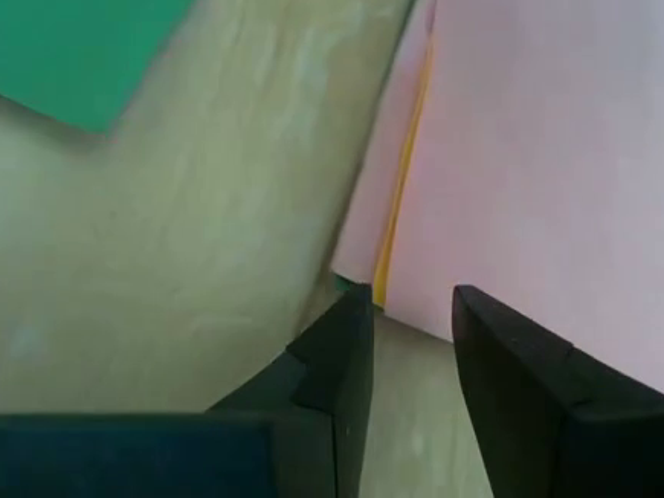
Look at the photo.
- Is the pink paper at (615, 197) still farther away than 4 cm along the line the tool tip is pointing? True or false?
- true
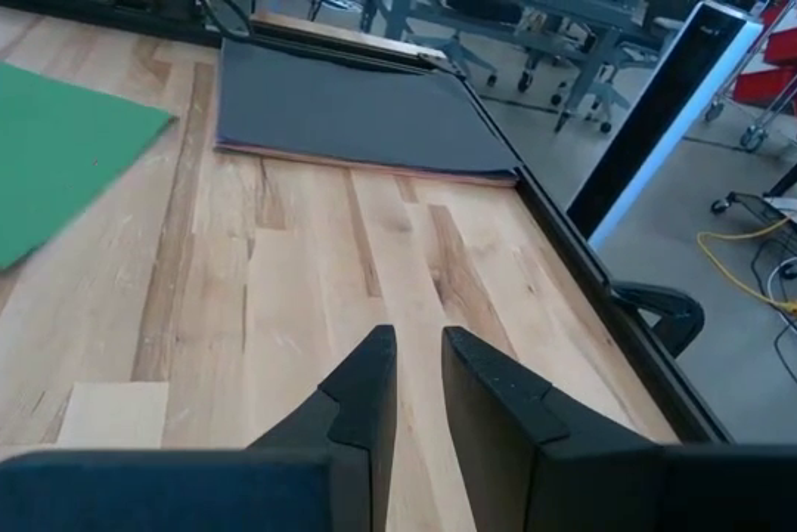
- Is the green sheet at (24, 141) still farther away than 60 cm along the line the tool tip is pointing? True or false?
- false
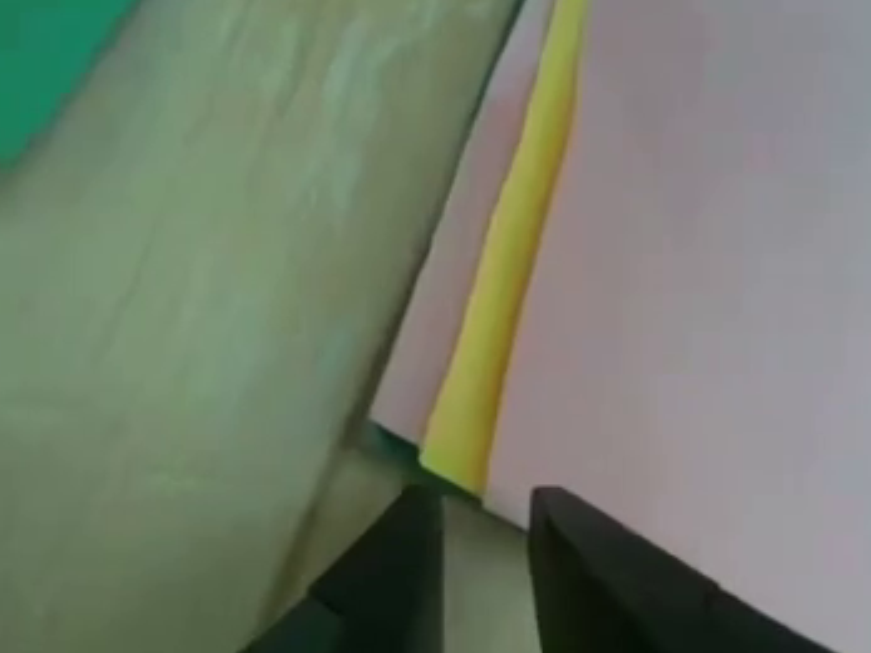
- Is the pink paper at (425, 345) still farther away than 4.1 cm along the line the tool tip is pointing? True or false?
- false
